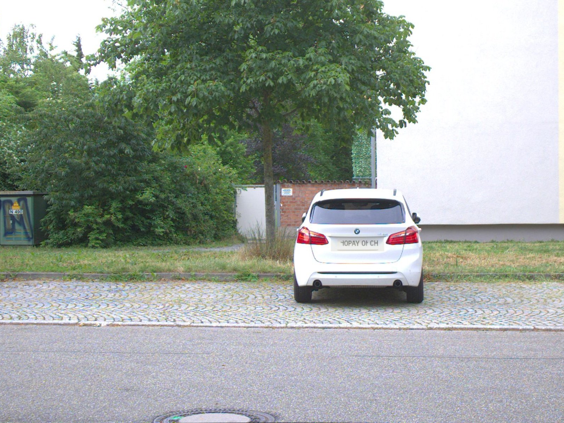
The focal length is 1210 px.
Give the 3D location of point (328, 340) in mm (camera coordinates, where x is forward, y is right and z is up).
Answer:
(12251, 465, -1302)

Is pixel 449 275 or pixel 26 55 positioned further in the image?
pixel 26 55

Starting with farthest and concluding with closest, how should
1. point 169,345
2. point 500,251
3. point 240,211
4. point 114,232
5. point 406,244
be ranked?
point 240,211
point 114,232
point 500,251
point 406,244
point 169,345

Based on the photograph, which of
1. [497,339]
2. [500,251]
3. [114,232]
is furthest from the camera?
[114,232]

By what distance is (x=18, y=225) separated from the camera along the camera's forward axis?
99.4 feet

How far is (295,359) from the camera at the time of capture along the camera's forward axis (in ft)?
34.4

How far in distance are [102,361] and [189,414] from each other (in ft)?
9.13

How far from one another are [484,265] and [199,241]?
33.2 ft

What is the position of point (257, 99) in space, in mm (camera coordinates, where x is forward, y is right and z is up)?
(22126, -441, 2044)

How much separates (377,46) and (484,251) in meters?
6.75

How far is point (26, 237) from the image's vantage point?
1192 inches

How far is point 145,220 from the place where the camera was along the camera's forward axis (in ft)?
96.5

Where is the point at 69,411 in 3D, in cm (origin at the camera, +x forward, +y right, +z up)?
(784, -138, -129)

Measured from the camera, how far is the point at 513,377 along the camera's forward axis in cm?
942

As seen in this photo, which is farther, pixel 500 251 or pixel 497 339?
pixel 500 251

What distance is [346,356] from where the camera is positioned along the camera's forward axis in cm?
1073

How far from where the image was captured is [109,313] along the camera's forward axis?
1552 cm

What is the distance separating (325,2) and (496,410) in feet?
47.3

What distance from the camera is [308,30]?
70.4 ft

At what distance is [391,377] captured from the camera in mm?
9328

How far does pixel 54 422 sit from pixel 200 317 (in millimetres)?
7714

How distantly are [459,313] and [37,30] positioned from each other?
49493 millimetres

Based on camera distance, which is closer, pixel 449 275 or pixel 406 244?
pixel 406 244
